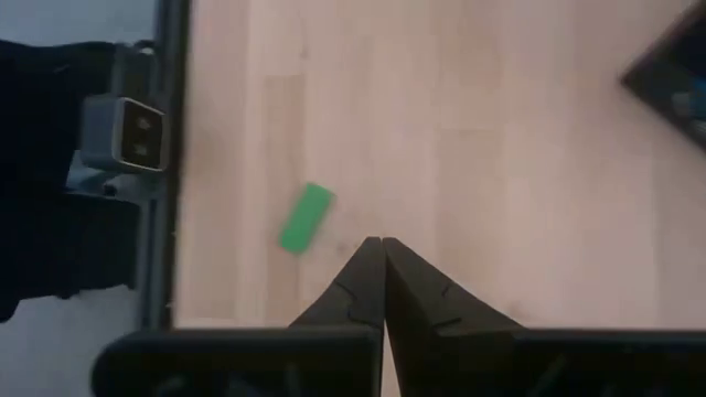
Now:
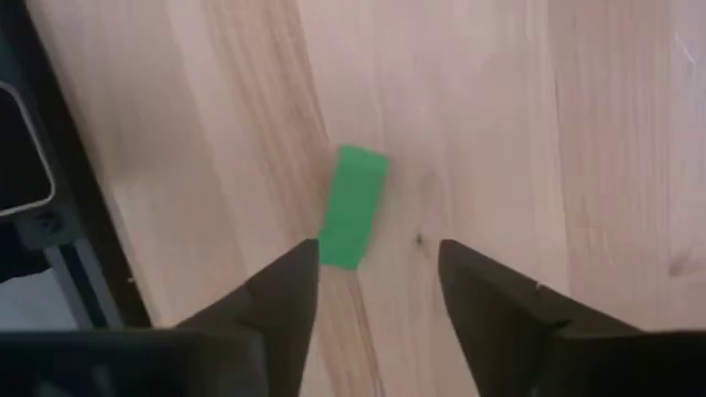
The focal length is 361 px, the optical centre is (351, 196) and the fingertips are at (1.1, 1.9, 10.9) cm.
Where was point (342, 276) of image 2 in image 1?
[290, 258]
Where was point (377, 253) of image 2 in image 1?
[314, 251]
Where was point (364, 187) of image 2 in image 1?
[316, 207]
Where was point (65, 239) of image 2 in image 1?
[155, 197]
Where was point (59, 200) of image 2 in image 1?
[162, 174]
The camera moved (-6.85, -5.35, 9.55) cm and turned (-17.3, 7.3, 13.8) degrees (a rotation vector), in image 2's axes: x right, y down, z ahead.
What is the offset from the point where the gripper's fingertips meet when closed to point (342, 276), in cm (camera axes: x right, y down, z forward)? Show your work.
Same point in image 1: (290, 258)
Lens distortion: small
Without the rotation = (290, 258) rotated by (17.3, -7.3, -13.8) degrees = (246, 168)
Parallax in y = 168 - 276 = -108 px
Pixels from centre = 168 - 196 = -28 px
Depth = (focal length * move down - pixels from centre * move ahead) / parallax = (361 * (-5.35) - (-28) * 9.55) / (-108) = (-1931.35 - (-267.4)) / (-108) = -1663.95 / (-108) = 15.4 cm
Right of the camera = (x - centre x) * depth / focal length = (342 - 351) * 15.4 / 361 = -0.4 cm
Down from the camera = (y - centre y) * depth / focal length = (276 - 196) * 15.4 / 361 = 3.4 cm
From the fingertips = (right, down, depth) - fingertips = (-0.4, 3.4, 15.4) - (1.1, 1.9, 10.9) = (-1.5, 1.5, 4.5) cm
Is that point where the fingertips would close? no
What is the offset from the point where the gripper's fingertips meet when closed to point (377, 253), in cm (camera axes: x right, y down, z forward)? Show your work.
Same point in image 1: (314, 251)
Lens distortion: small
Without the rotation = (314, 251) rotated by (17.3, -7.3, -13.8) degrees = (268, 155)
Parallax in x = 268 - 377 = -109 px
Pixels from centre = 268 - 351 = -83 px
Depth = (focal length * move right - pixels from centre * move ahead) / parallax = (361 * (-6.85) - (-83) * 9.55) / (-109) = (-2472.85 - (-792.65)) / (-109) = -1680.2 / (-109) = 15.4 cm
Right of the camera = (x - centre x) * depth / focal length = (377 - 351) * 15.4 / 361 = 1.1 cm
Down from the camera = (y - centre y) * depth / focal length = (253 - 196) * 15.4 / 361 = 2.4 cm
From the fingertips = (right, down, depth) - fingertips = (1.1, 2.4, 15.4) - (1.1, 1.9, 10.9) = (0.0, 0.5, 4.5) cm
Is that point where the fingertips would close? no
